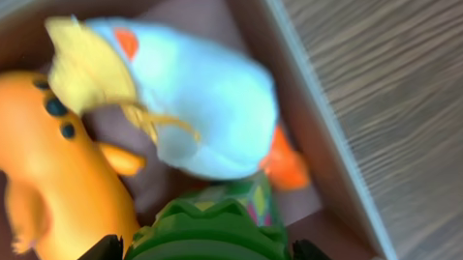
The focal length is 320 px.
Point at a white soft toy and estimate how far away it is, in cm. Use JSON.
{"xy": [192, 90], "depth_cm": 16.3}
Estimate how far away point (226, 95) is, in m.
0.16
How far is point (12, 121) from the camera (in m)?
0.17
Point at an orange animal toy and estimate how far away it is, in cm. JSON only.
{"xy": [69, 201], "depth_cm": 17.6}
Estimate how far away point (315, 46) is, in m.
0.23
